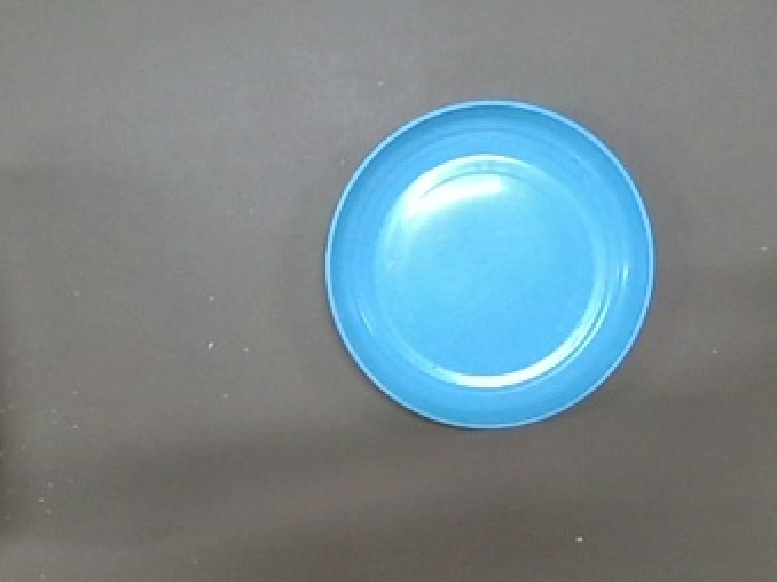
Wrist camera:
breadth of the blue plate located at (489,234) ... 0.198m
